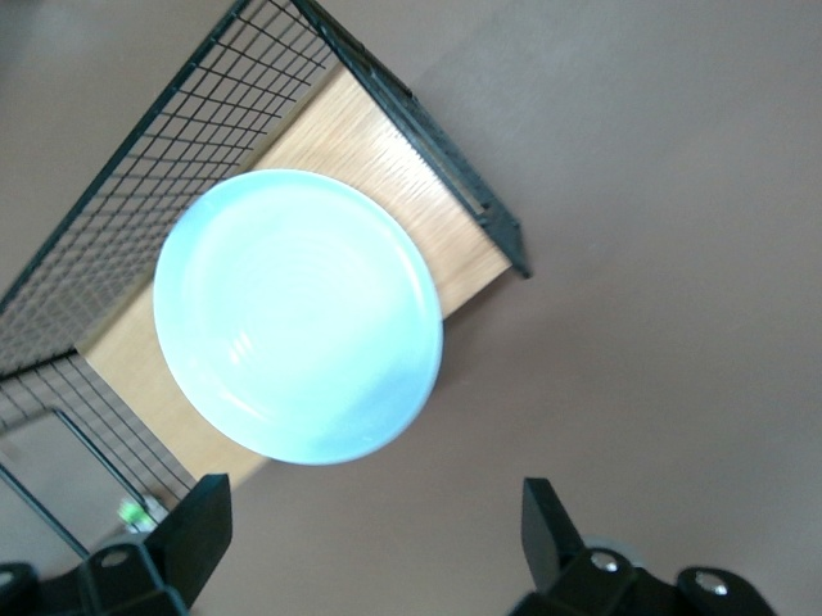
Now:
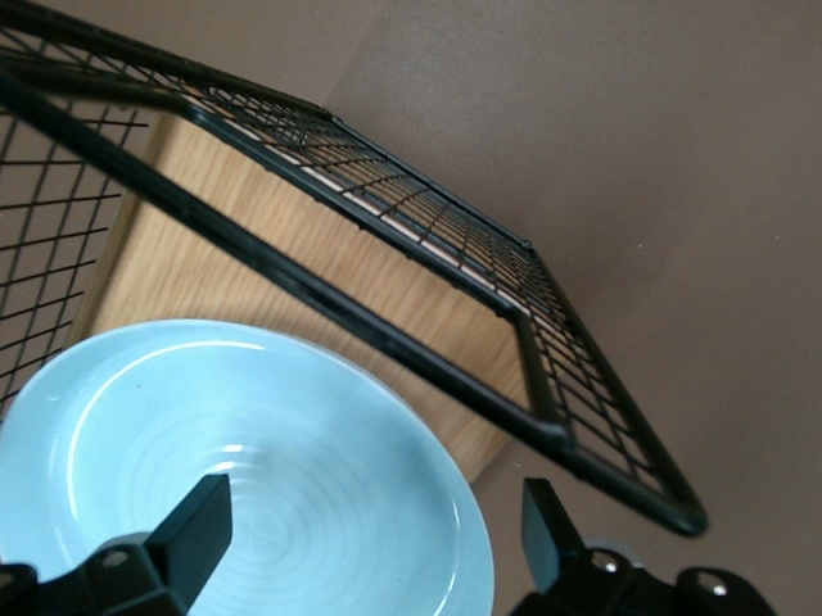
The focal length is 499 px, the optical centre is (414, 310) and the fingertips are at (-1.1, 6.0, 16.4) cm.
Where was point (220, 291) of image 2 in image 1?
[333, 169]
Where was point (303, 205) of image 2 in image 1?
[393, 135]
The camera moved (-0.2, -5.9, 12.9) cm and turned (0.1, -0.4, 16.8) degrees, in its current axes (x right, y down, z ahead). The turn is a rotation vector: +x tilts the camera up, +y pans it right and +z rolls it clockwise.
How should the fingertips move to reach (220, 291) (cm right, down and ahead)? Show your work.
Match in image 1: (333, 169)
Lens distortion: small
Corrected for the turn = (333, 169) rotated by (-0.1, 0.4, -16.8) degrees = (299, 199)
Shift in y = 199 - 291 = -92 px
Pixels from centre = 199 - 310 = -111 px
Depth = (focal length * move down - pixels from centre * move ahead) / shift = (499 * (-5.9) - (-111) * 12.9) / (-92) = (-2944.1 - (-1431.9)) / (-92) = -1512.2 / (-92) = 16.4 cm
Right of the camera = (x - centre x) * depth / focal length = (220 - 414) * 16.4 / 499 = -6.4 cm
Down from the camera = (y - centre y) * depth / focal length = (291 - 310) * 16.4 / 499 = -0.6 cm
Offset = (right, down, depth) - fingertips = (-6.4, -0.6, 16.4) - (-1.1, 6.0, 16.4) = (-5.3, -6.6, 0.0) cm
Between the fingers? no
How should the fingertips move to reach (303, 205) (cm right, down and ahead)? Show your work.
Match in image 1: (393, 135)
Lens distortion: small
Corrected for the turn = (393, 135) rotated by (-0.1, 0.4, -16.8) degrees = (347, 149)
Shift in y = 149 - 205 = -56 px
Pixels from centre = 149 - 310 = -161 px
Depth = (focal length * move down - pixels from centre * move ahead) / shift = (499 * (-5.9) - (-161) * 12.9) / (-56) = (-2944.1 - (-2076.9)) / (-56) = -867.2 / (-56) = 15.5 cm
Right of the camera = (x - centre x) * depth / focal length = (303 - 414) * 15.5 / 499 = -3.4 cm
Down from the camera = (y - centre y) * depth / focal length = (205 - 310) * 15.5 / 499 = -3.3 cm
Offset = (right, down, depth) - fingertips = (-3.4, -3.3, 15.5) - (-1.1, 6.0, 16.4) = (-2.3, -9.3, -0.9) cm
Between the fingers? no
